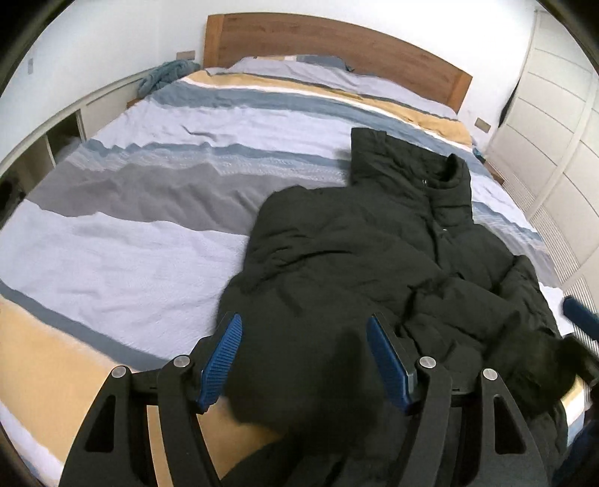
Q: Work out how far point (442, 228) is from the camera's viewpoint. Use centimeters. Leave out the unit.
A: 32.8
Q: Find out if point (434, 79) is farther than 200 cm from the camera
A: no
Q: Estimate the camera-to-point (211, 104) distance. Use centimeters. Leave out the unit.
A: 62.0
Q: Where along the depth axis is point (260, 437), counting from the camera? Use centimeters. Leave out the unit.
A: 15.2
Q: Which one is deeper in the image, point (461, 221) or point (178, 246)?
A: point (461, 221)
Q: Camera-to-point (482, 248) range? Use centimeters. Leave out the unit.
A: 31.0
